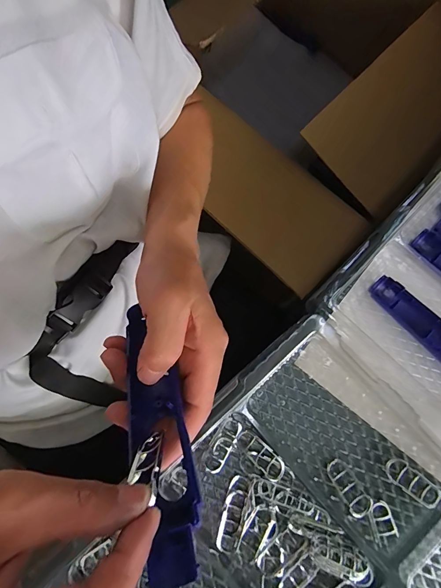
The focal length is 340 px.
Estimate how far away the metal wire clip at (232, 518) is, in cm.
31.4
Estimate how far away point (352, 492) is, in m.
0.32
